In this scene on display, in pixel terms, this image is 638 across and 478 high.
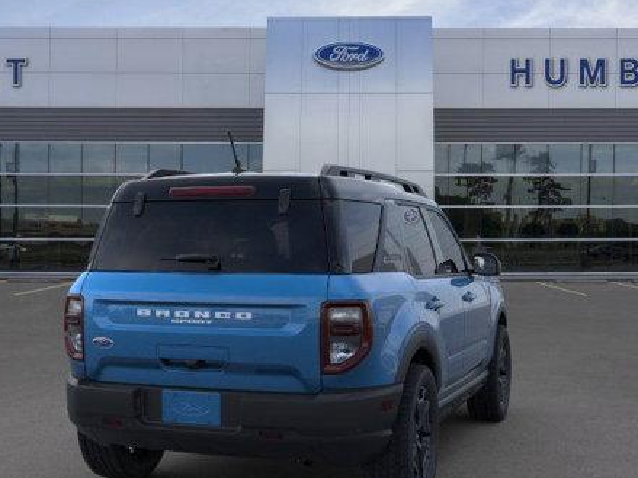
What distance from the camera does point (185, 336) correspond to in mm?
4261

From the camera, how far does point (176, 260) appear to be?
4.43 metres

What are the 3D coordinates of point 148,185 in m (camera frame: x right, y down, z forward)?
(-0.94, -0.30, 4.68)

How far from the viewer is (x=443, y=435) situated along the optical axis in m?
6.49

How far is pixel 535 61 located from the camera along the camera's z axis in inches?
1036

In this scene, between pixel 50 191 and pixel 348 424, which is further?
pixel 50 191

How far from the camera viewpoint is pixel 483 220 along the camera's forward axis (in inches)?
1031

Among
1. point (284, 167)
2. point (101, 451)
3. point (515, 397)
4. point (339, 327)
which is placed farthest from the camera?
point (284, 167)

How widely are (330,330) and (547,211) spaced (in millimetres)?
23282

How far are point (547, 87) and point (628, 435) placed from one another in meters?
21.2

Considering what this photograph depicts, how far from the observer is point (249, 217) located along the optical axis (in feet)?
14.5

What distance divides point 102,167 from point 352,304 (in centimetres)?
2302

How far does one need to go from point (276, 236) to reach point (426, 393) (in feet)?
4.30

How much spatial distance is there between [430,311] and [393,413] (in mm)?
878

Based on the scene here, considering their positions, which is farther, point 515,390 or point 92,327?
point 515,390

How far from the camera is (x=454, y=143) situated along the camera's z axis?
1031 inches

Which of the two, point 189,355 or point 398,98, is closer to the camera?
point 189,355

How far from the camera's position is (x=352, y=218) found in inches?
177

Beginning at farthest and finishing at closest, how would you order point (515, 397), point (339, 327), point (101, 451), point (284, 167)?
point (284, 167) → point (515, 397) → point (101, 451) → point (339, 327)

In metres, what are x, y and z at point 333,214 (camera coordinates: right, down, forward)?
(0.07, -0.13, 4.33)

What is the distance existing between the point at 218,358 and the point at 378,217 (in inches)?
49.3

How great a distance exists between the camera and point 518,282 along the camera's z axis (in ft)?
80.3

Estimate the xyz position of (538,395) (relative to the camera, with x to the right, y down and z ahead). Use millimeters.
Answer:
(2024, 1453, 8015)
